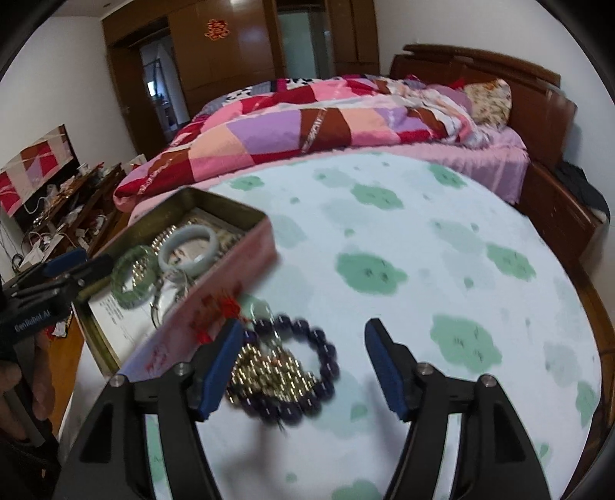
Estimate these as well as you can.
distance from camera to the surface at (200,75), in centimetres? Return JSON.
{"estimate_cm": 209.5}
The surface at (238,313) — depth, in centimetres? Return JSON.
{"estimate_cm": 17.7}
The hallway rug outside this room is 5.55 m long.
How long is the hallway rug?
The hallway rug is 5.55 m long.
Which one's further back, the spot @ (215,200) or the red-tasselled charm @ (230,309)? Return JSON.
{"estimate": "spot @ (215,200)"}
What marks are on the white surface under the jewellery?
Pale green blotches
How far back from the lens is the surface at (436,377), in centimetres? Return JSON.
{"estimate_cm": 6.6}
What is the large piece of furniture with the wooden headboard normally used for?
It is normally used for sleeping or resting on.
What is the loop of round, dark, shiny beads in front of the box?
It is a beaded bracelet or short necklace.
